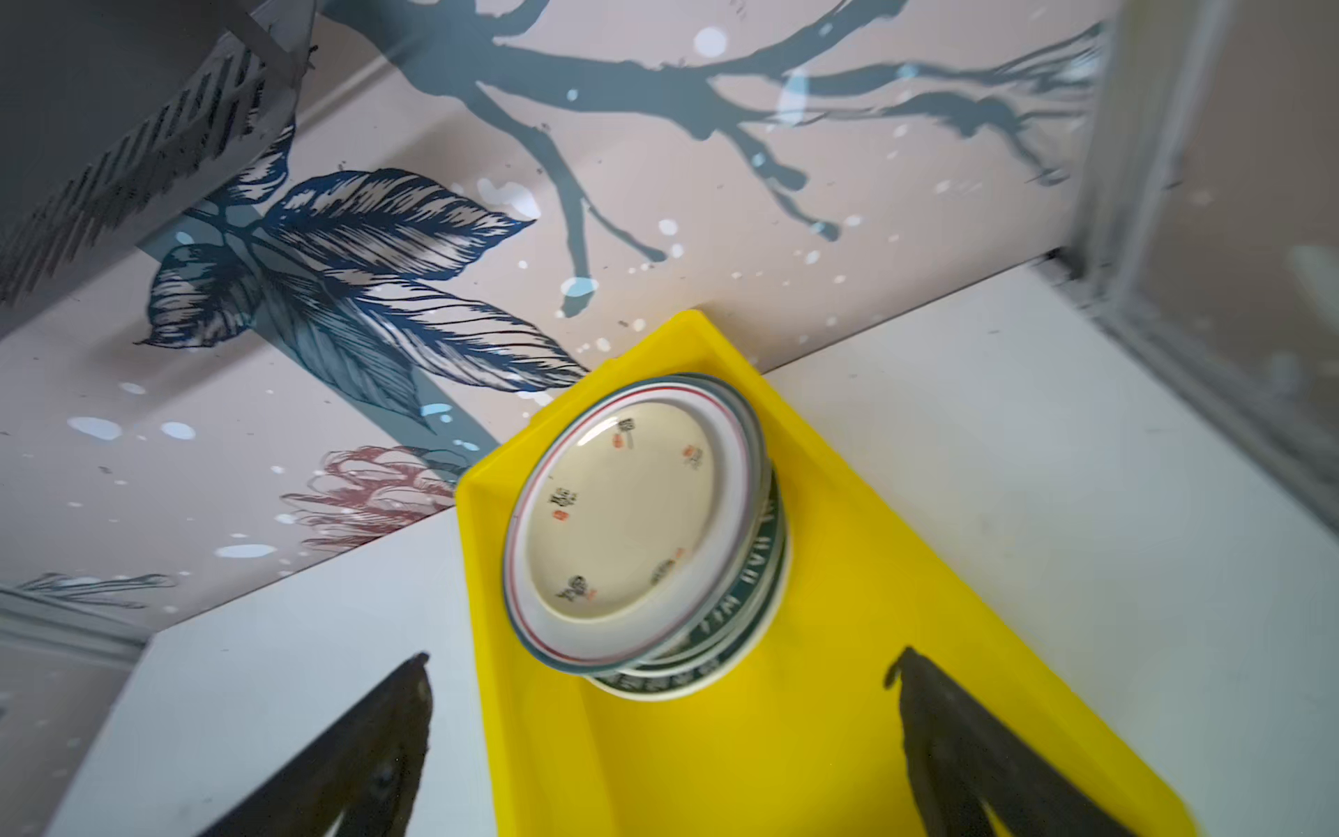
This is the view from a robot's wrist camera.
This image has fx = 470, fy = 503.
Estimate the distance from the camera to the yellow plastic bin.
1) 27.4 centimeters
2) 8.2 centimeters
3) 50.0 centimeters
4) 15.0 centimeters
1

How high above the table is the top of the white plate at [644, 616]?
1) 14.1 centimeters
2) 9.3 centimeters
2

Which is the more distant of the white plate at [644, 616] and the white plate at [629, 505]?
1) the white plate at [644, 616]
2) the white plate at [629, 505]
2

